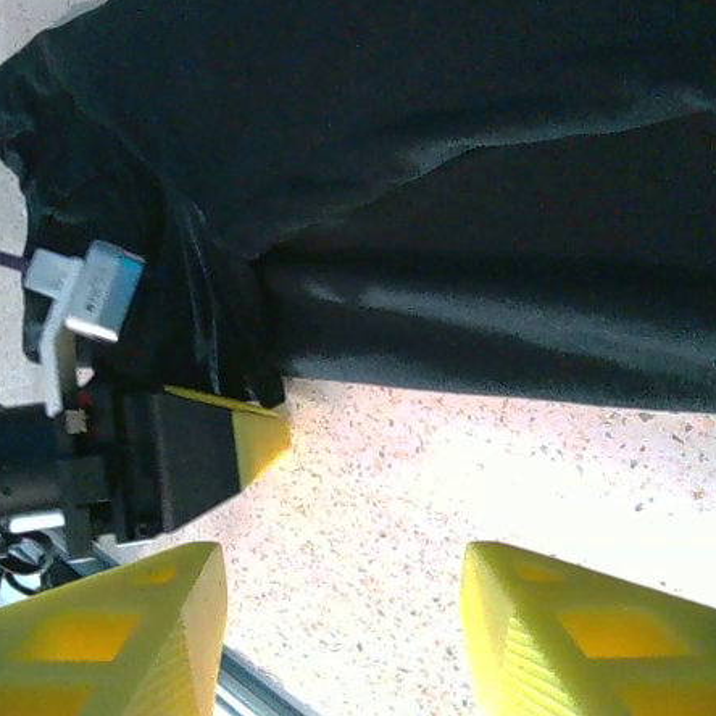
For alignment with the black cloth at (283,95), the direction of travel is left.
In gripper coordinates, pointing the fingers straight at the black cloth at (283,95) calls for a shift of 2.5 cm to the left and 4.4 cm up.
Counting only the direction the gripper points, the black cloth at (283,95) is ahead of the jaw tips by 23.5 cm.
